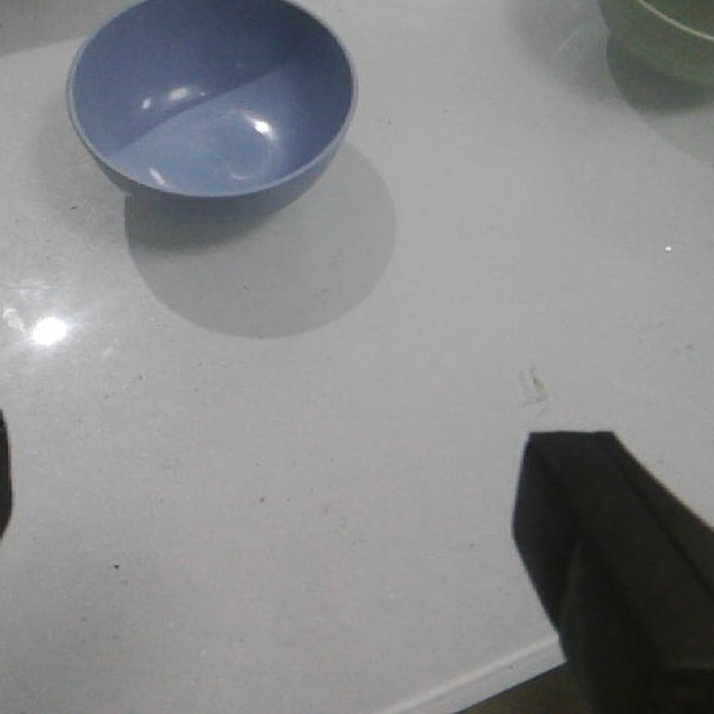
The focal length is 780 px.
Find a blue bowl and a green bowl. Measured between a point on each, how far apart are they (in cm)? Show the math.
Blue bowl: pixel (210, 93), depth ≈ 42.8 cm
Green bowl: pixel (681, 40), depth ≈ 39.6 cm
Difference across the image ≈ 23.9 cm
Depth difference = 42.8 − 39.6 = 3.2 cm
Distance = √(difference across the image² + depth difference²) = √(23.9² + 3.2²) = 24.1 cm
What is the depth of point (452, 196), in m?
0.41
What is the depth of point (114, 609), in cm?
30.3
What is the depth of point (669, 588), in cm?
7.7
